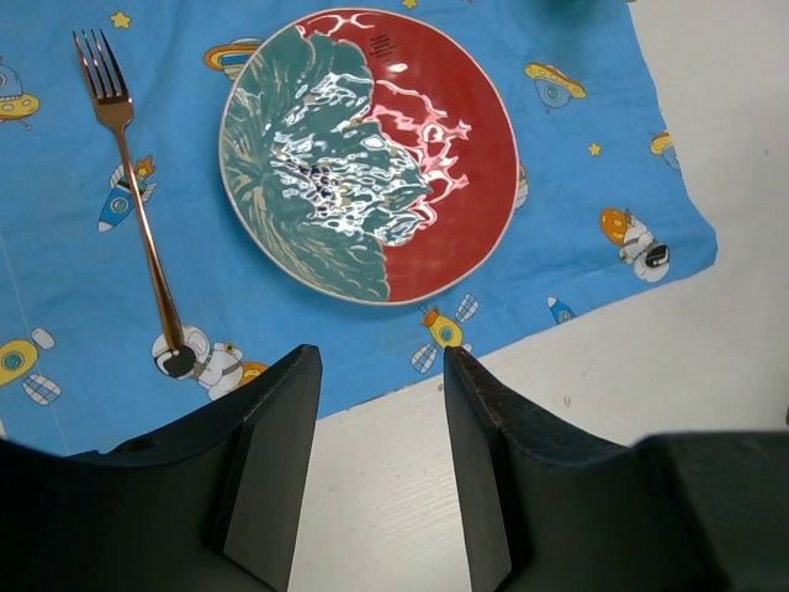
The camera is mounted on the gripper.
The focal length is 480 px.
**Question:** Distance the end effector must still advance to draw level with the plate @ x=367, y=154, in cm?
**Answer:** Approximately 22.5 centimeters.

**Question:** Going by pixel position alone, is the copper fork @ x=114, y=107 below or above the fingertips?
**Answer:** In the picture, the copper fork @ x=114, y=107 is above the fingertips.

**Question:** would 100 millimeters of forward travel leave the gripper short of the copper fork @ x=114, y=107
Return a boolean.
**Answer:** true

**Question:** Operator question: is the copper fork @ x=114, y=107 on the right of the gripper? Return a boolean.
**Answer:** false

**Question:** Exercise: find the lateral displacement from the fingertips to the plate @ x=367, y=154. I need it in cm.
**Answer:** Close to 1.5 centimeters left.

